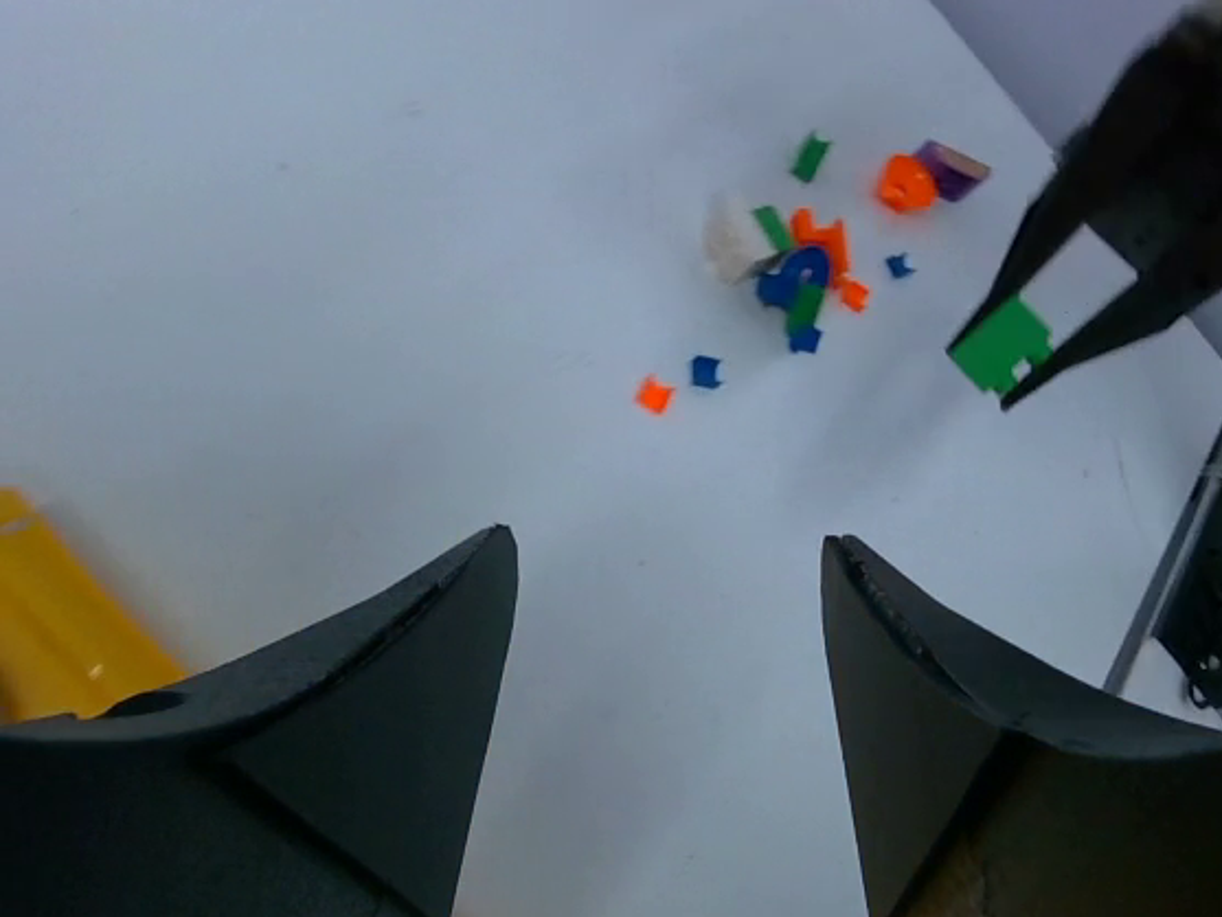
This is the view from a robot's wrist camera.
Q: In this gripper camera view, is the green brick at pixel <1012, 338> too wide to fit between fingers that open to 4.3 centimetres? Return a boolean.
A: false
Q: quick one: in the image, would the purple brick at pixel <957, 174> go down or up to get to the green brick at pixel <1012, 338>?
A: down
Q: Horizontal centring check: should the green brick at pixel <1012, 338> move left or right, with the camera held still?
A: left
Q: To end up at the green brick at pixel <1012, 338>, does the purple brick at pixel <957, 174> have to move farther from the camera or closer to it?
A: closer
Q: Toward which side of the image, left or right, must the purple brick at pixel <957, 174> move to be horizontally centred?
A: left
